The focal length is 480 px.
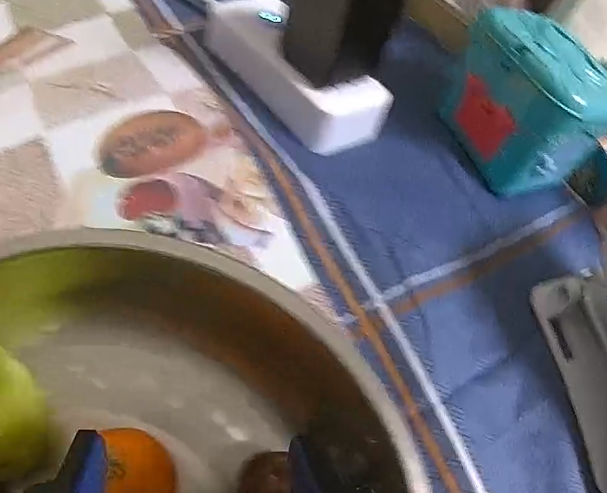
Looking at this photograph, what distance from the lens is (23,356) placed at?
158 millimetres

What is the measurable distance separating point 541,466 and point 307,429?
0.112 m

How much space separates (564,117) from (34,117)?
26.5 cm

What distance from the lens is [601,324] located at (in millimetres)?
212

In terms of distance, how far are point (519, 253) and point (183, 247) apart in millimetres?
176

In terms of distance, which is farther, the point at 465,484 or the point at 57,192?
the point at 57,192

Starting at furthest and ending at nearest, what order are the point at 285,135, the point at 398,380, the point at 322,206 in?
the point at 285,135 > the point at 322,206 > the point at 398,380

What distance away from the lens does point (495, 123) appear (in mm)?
242

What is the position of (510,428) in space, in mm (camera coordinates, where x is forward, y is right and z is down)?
(185, 94, 73)

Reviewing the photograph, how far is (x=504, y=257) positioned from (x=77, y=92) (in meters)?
0.240

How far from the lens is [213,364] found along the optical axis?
0.564ft

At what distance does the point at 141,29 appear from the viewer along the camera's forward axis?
0.938 feet

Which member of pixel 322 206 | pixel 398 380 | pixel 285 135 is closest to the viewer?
pixel 398 380

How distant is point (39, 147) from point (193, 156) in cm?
7.6

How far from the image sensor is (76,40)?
272 mm

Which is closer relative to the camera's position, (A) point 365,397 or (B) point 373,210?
(A) point 365,397

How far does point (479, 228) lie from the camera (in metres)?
0.241

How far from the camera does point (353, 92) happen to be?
0.238m

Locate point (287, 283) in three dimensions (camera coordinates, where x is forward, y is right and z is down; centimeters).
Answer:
(20.0, -0.7, 1.5)

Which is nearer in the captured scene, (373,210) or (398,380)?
(398,380)

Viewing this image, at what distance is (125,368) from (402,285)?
11.9cm

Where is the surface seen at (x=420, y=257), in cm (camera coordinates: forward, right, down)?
(21.6, 5.4, 0.4)

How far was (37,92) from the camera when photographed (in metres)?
0.228
